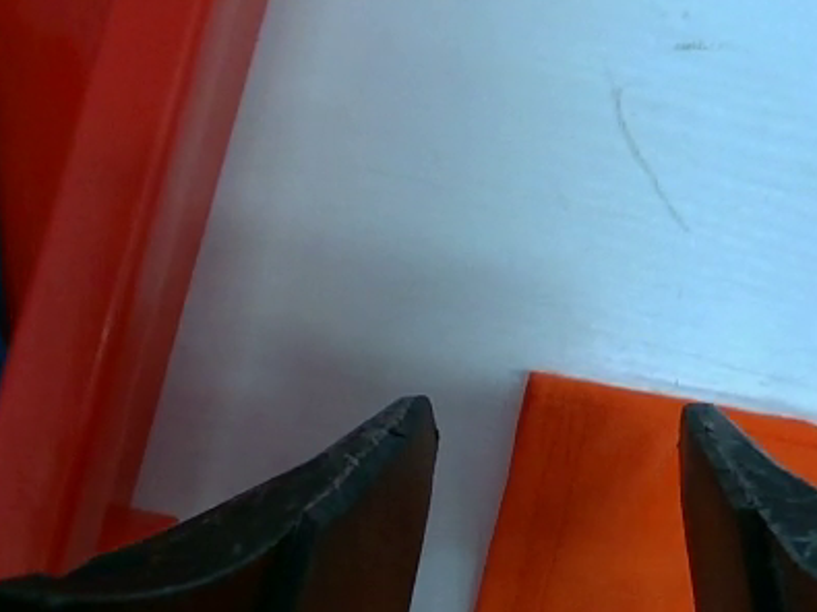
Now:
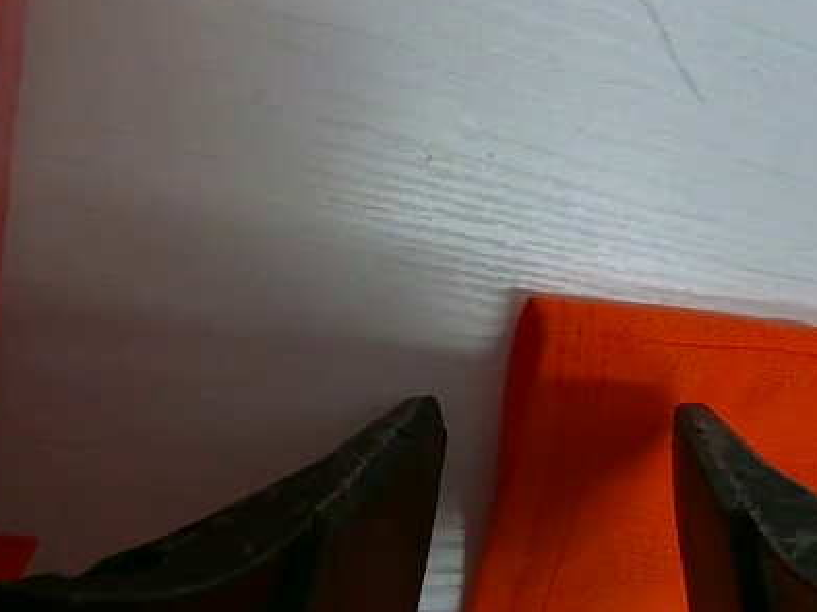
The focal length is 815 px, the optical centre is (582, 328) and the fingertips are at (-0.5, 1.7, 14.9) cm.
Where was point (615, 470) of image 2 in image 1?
[598, 527]
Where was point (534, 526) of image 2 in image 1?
[527, 563]
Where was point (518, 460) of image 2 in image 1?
[511, 507]
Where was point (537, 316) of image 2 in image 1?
[534, 389]
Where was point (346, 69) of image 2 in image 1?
[405, 205]
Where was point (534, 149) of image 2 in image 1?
[544, 264]
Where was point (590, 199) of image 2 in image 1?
[589, 304]
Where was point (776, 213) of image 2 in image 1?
[757, 321]
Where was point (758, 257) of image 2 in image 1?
[739, 357]
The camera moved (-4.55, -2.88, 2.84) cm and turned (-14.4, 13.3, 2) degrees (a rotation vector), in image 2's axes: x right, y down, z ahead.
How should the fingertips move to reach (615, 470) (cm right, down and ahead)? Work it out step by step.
Match in image 1: (598, 527)
Lens distortion: small
Corrected for the turn = (598, 527) rotated by (14.4, -13.3, -2) degrees = (411, 322)
Shift in x = 411 − 615 = -204 px
Pixels from centre = 411 − 582 = -171 px
Depth = (focal length × move right − pixels from centre × move ahead) / shift = (815 × (-4.55) − (-171) × 2.84) / (-204) = (-3708.25 − (-485.64)) / (-204) = -3222.61 / (-204) = 15.8 cm
Right of the camera = (x − centre x) × depth / focal length = (615 − 582) × 15.8 / 815 = 0.6 cm
Down from the camera = (y − centre y) × depth / focal length = (470 − 328) × 15.8 / 815 = 2.8 cm
From the fingertips = (right, down, depth) − fingertips = (0.6, 2.8, 15.8) − (-0.5, 1.7, 14.9) = (1.1, 1.1, 0.9) cm
Between the fingers? maybe
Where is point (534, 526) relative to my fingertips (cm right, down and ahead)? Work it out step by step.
Match in image 1: (527, 563)
Lens distortion: small
Corrected for the turn = (527, 563) rotated by (14.4, -13.3, -2) degrees = (341, 361)
Shift in x = 341 − 534 = -193 px
Pixels from centre = 341 − 582 = -241 px
Depth = (focal length × move right − pixels from centre × move ahead) / shift = (815 × (-4.55) − (-241) × 2.84) / (-193) = (-3708.25 − (-684.44)) / (-193) = -3023.81 / (-193) = 15.7 cm
Right of the camera = (x − centre x) × depth / focal length = (534 − 582) × 15.7 / 815 = -0.9 cm
Down from the camera = (y − centre y) × depth / focal length = (526 − 328) × 15.7 / 815 = 3.8 cm
From the fingertips = (right, down, depth) − fingertips = (-0.9, 3.8, 15.7) − (-0.5, 1.7, 14.9) = (-0.4, 2.1, 0.8) cm
Between the fingers? no
